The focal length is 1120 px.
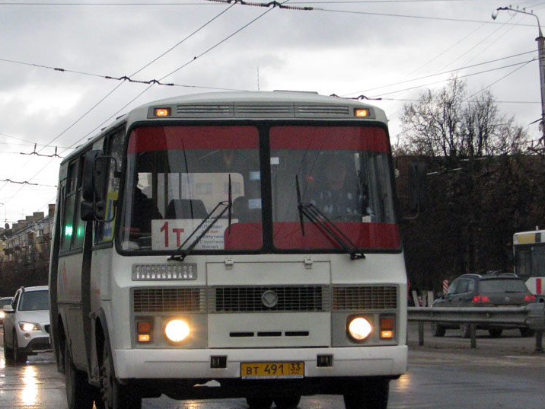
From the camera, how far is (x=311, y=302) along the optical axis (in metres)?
9.22

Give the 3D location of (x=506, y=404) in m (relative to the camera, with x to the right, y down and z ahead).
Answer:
(2.47, 2.12, 11.90)

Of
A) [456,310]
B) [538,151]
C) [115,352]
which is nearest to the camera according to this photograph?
[115,352]

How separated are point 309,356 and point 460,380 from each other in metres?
6.71

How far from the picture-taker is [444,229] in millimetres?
63600

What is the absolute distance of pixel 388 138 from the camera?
9789 millimetres

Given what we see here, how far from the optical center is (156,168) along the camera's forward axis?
9276mm

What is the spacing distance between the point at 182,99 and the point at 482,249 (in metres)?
54.5

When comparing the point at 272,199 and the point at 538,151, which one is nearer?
the point at 272,199

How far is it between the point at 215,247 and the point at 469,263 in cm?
5631

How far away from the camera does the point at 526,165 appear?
210 ft

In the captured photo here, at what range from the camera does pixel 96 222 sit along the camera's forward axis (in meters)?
10.2

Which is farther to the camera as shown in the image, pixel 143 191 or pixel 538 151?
pixel 538 151

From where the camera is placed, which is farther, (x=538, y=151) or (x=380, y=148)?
(x=538, y=151)

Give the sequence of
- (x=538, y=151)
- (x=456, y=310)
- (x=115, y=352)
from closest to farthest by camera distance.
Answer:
(x=115, y=352) → (x=456, y=310) → (x=538, y=151)

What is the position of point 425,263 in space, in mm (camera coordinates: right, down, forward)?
(8810, 3441, 65117)

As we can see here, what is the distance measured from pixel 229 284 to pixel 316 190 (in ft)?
3.64

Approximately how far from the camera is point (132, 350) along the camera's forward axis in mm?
8944

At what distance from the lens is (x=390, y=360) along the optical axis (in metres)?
9.26

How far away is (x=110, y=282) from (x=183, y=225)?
30.9 inches

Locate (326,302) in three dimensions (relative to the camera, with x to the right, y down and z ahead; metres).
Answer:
(0.44, 0.81, 9.23)

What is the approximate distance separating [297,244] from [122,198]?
1.50 meters

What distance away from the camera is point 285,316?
9.16 meters
